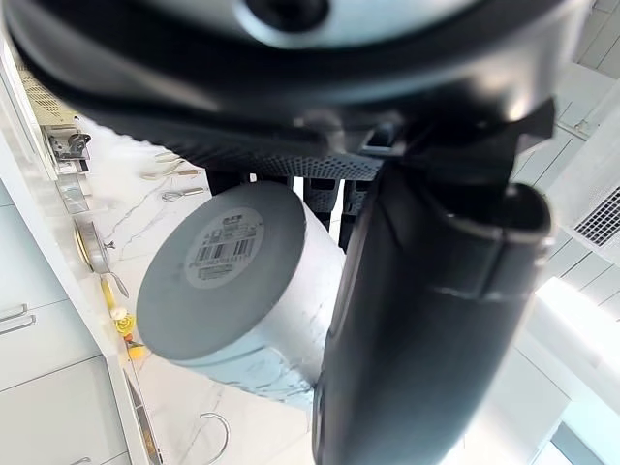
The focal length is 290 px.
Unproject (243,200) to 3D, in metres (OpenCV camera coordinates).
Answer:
(-0.031, -0.016, 0.113)

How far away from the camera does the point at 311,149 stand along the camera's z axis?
0.06 meters

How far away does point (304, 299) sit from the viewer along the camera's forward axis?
89 mm

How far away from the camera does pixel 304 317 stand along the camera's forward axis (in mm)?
90

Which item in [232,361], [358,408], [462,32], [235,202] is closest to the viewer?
[462,32]

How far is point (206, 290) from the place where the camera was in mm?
96

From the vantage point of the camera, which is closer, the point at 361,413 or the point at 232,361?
the point at 361,413

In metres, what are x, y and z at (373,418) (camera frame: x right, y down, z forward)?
(0.011, 0.039, 0.065)

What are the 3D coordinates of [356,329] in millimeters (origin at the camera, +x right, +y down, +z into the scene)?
(7, 19, 63)

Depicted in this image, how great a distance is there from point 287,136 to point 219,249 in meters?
0.06

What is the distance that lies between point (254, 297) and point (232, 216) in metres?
0.04

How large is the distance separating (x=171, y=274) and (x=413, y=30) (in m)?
0.10

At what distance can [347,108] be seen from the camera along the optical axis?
51mm

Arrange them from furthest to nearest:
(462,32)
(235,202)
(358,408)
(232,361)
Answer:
(235,202)
(232,361)
(358,408)
(462,32)

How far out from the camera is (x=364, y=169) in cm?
9.2

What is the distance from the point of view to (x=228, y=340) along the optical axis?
0.08 metres

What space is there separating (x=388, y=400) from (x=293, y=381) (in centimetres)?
4.7

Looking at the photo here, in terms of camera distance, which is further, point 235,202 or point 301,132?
point 235,202

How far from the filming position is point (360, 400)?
0.213 ft

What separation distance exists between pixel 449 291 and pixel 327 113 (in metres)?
0.04

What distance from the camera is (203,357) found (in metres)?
0.09

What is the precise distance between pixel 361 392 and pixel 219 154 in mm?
74

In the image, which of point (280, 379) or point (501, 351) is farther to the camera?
point (280, 379)
